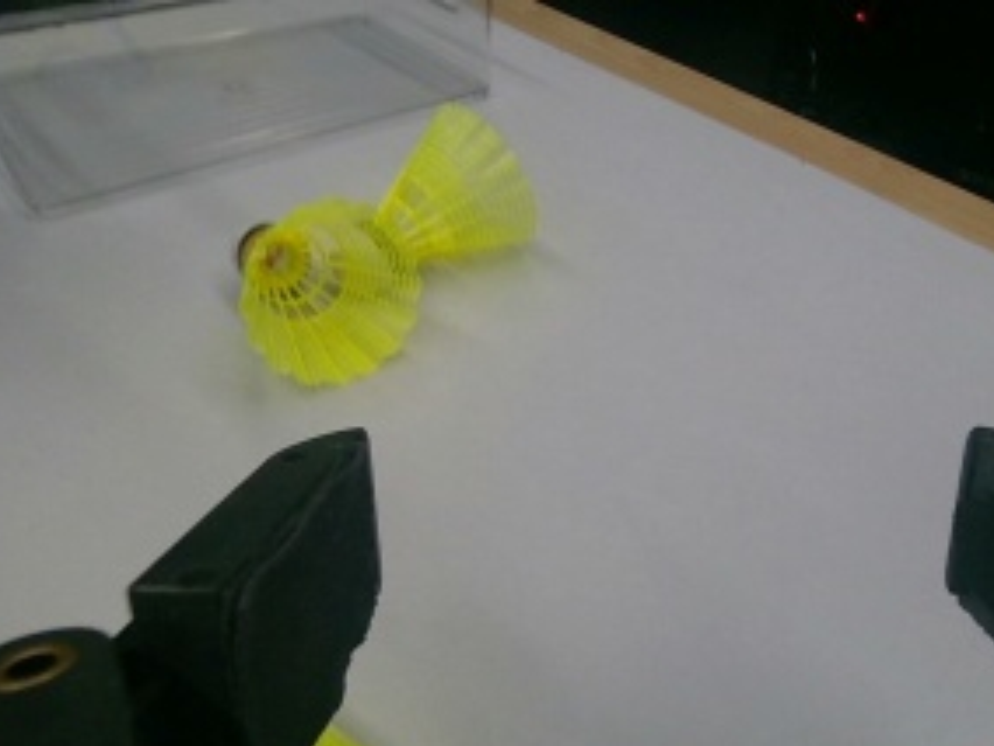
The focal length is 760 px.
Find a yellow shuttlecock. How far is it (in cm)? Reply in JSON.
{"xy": [327, 264], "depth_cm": 27.0}
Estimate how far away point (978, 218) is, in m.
0.438
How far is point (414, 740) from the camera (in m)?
0.188
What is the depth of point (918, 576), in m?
0.237
